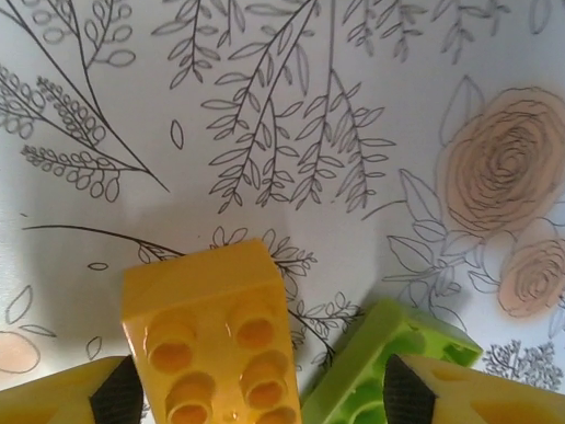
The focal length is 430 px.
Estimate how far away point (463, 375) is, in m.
0.08
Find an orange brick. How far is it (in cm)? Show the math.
Location: (212, 355)
Endpoints: (141, 381), (293, 345)
Apparent size = sqrt((293 - 141)**2 + (381 - 345)**2) = 156 px
True size ~ 3.0 cm
Distance from the camera = focal length * true size / apparent size = 430 * 3.0 / 156 = 8.3 cm
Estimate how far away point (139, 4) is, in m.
0.08
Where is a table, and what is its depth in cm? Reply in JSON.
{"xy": [338, 65], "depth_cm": 8.8}
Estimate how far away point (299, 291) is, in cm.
10.8
